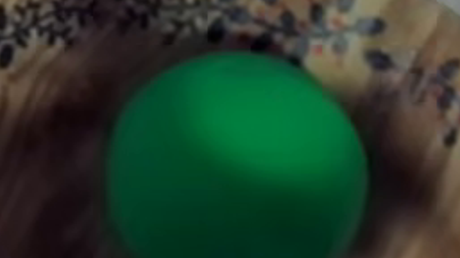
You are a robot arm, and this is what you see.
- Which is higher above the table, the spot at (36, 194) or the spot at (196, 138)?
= spot at (196, 138)
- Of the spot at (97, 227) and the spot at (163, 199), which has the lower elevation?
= spot at (97, 227)
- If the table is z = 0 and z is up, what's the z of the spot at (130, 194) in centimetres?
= 5
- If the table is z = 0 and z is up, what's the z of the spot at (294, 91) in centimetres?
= 5
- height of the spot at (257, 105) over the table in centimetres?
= 5
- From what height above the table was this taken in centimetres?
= 21
